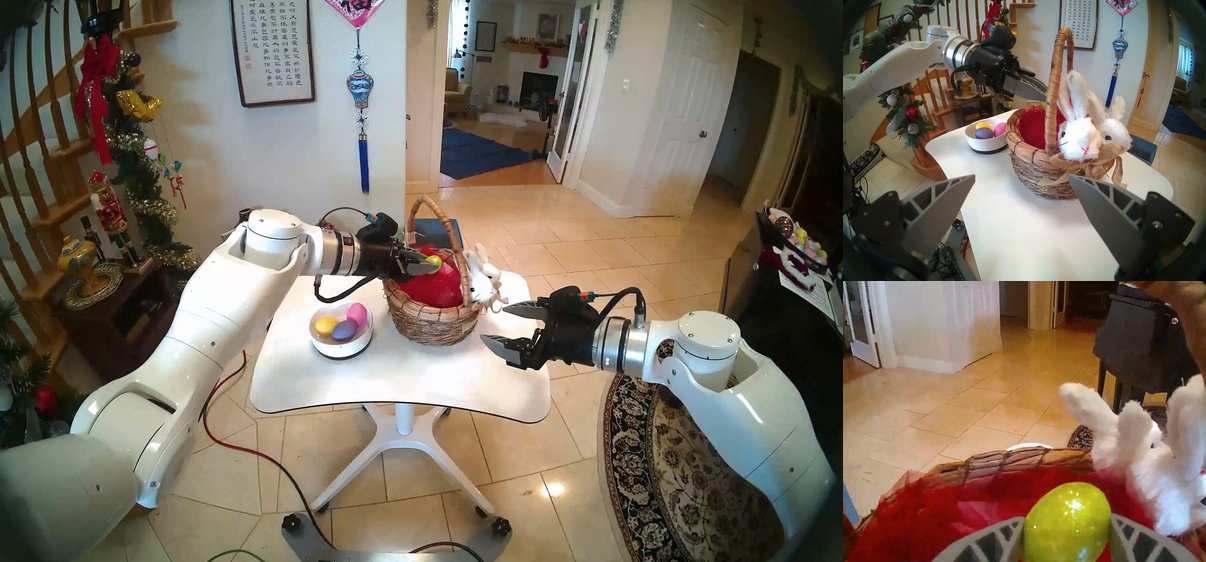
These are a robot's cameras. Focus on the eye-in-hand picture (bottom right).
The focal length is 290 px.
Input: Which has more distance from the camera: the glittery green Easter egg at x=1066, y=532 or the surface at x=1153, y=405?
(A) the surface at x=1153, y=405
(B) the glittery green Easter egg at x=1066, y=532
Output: (A)
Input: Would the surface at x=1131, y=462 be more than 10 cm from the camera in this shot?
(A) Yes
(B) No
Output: (A)
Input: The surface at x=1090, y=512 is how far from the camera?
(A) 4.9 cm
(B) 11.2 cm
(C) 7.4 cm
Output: (B)
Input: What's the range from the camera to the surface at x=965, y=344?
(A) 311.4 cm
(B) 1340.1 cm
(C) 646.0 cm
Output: (A)
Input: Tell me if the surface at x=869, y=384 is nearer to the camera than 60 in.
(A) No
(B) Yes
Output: (A)
